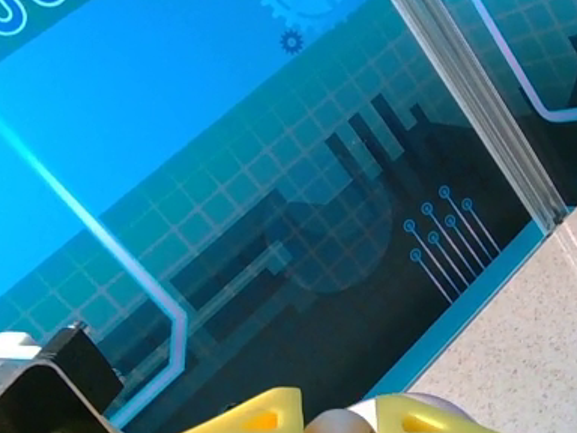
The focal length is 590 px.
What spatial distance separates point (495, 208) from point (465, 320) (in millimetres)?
184

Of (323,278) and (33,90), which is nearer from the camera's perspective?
(33,90)

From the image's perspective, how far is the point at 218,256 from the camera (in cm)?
73.5

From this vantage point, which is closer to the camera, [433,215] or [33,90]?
[33,90]

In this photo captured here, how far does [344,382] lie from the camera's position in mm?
803

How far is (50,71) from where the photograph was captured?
662 mm

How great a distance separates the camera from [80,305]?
68.8 centimetres

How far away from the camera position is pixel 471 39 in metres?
0.779

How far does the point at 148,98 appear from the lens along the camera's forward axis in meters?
0.696

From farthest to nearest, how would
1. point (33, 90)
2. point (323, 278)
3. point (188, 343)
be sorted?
point (323, 278), point (188, 343), point (33, 90)

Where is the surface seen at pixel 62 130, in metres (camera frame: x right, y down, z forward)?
(-0.249, -0.096, 0.670)

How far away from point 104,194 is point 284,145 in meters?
0.225

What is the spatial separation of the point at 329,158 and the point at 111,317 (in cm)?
33.1

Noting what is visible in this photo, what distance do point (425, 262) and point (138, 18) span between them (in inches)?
19.39

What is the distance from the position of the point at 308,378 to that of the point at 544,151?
0.458m

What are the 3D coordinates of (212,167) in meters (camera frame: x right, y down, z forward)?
(-0.091, -0.060, 0.726)

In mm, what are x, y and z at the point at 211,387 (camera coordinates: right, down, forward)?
(-95, 212, 744)

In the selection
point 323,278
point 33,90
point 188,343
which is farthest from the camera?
point 323,278

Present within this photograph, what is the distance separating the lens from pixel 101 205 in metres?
0.689

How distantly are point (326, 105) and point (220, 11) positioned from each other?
176mm

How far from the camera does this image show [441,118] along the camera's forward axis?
0.822m

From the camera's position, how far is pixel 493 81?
0.800 meters
